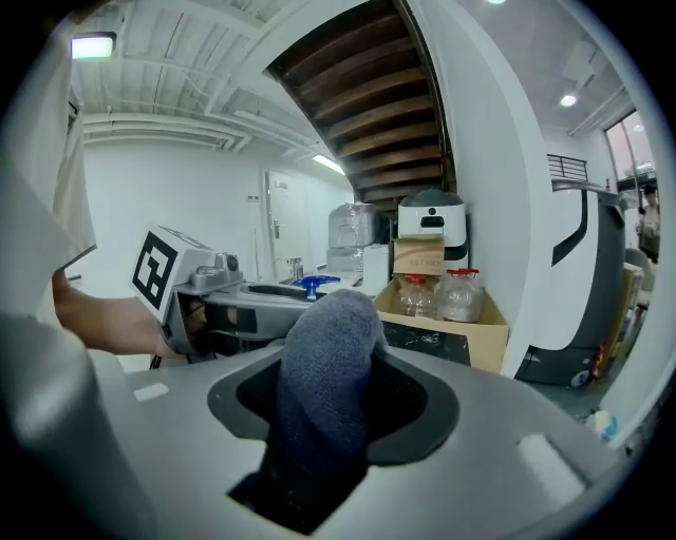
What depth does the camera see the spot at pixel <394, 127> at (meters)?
1.33 m
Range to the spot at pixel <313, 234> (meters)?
3.38 m
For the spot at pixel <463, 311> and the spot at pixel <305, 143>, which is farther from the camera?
the spot at pixel <305, 143>
